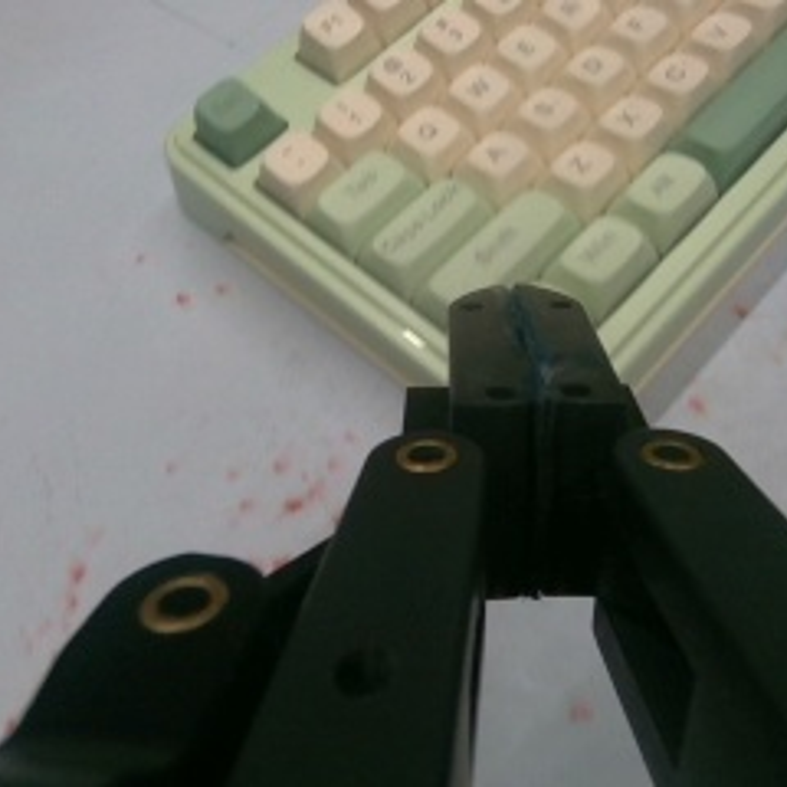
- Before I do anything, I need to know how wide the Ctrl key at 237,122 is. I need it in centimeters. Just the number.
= 2
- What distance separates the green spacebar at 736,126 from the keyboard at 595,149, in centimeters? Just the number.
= 3
